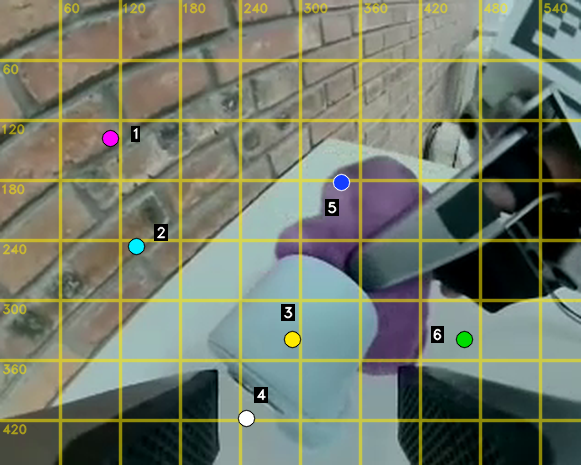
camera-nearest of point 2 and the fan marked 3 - the fan marked 3
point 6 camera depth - 10 inches
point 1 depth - 9 inches
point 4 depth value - 9 inches
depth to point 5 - 7 inches
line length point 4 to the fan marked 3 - 8 inches
